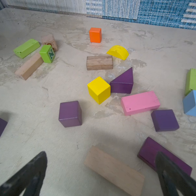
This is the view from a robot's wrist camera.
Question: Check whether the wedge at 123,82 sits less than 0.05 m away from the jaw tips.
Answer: no

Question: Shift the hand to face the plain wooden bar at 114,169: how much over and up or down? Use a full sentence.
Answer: The horizontal and vertical correction to target the plain wooden bar at 114,169 is 0.016 m right and 0.052 m down.

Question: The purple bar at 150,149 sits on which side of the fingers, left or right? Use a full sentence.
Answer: Relative to my fingers, the purple bar at 150,149 is on my right.

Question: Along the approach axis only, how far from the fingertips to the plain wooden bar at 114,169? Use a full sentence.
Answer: Looking down the gripper's axis, the fingertips are behind the plain wooden bar at 114,169 by 0.024 m.

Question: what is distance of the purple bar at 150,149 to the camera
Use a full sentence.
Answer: In camera coordinates, the purple bar at 150,149 has a depth of 0.151 m.

